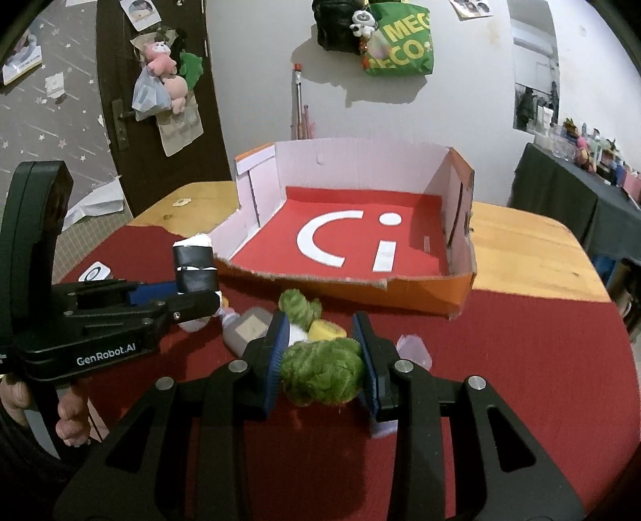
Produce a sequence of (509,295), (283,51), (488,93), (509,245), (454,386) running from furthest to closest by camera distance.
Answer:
(283,51) > (488,93) > (509,245) > (509,295) > (454,386)

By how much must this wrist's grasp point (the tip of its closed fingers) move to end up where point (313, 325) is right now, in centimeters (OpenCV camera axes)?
(-0.6, 1.8, 5.6)

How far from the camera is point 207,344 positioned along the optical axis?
0.200 m

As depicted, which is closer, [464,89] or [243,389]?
[243,389]

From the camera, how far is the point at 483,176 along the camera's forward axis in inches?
40.89

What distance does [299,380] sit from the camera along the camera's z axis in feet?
0.281

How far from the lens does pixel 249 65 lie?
107.3 cm

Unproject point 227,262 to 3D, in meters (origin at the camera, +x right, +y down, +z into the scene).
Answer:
(-0.089, 0.007, 0.225)

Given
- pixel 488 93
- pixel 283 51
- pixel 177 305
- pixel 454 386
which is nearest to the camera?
pixel 454 386

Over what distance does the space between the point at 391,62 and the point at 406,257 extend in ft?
3.179

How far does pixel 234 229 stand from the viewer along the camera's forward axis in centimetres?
30.5

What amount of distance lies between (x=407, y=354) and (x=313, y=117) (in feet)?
4.308

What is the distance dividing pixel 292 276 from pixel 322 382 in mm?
122

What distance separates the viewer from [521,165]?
88.5 centimetres

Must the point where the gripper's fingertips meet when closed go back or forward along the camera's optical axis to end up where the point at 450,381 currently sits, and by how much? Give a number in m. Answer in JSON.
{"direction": "back", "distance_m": 0.060}

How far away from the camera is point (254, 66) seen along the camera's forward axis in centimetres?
107.0

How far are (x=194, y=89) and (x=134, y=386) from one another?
1.538 m

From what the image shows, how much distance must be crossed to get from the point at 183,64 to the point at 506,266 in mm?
1517

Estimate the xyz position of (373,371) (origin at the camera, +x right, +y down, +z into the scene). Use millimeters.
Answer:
(18, 39, 76)

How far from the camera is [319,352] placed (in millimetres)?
92

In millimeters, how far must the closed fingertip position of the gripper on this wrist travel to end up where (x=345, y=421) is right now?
80

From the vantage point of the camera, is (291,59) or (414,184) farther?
(291,59)

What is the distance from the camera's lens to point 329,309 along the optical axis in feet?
0.729

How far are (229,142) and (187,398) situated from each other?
1.702m

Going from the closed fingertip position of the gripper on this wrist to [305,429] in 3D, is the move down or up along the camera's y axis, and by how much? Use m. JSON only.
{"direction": "down", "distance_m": 0.083}

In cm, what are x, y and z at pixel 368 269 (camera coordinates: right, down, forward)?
(5.1, 1.5, 26.1)

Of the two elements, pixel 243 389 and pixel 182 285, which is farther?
pixel 182 285
